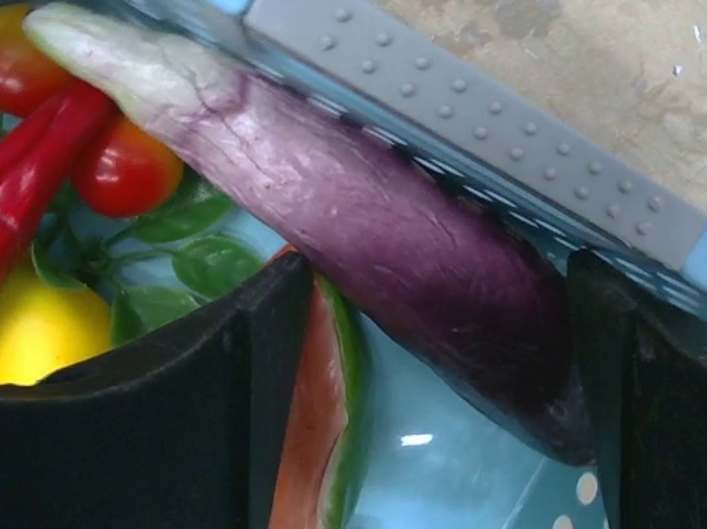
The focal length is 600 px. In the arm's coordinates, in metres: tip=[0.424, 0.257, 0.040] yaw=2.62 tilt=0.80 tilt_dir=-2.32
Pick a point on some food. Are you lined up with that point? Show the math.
Food: at (464, 294)
Going straight down, the gripper lands at: (437, 262)
Offset right in the picture ≈ 0.001 m
Offset up in the picture ≈ -0.002 m
Picture right, in the arm's axes = (cos(yaw), sin(yaw)) = (cos(2.62), sin(2.62)) = (-0.867, 0.498)
Picture up, in the arm's axes = (-sin(yaw), cos(yaw)) = (-0.498, -0.867)
Move = offset right × picture right + offset up × picture up = 0.001 × (-0.867, 0.498) + (-0.002) × (-0.498, -0.867) = (0.000, 0.002) m
Goal = tip + move = (0.424, 0.257) + (0.000, 0.002) = (0.424, 0.259) m
Distance to move = √(0.000² + 0.002²) = 0.002 m
Lined up (within 0.02 m)? 0.002 < 0.02, so yes
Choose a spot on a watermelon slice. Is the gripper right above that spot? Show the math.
Watermelon slice: at (326, 443)
Going straight down, the gripper lands at: (437, 262)
Offset right in the picture ≈ -0.030 m
Offset up in the picture ≈ -0.037 m
Picture right, in the arm's axes = (cos(yaw), sin(yaw)) = (cos(2.62), sin(2.62)) = (-0.867, 0.498)
Picture up, in the arm's axes = (-sin(yaw), cos(yaw)) = (-0.498, -0.867)
Move = offset right × picture right + offset up × picture up = -0.030 × (-0.867, 0.498) + (-0.037) × (-0.498, -0.867) = (0.044, 0.017) m
Goal = tip + move = (0.424, 0.257) + (0.044, 0.017) = (0.468, 0.274) m
Distance to move = √(0.044² + 0.017²) = 0.047 m
Lined up (within 0.02 m)? 0.047 ≥ 0.02, so no
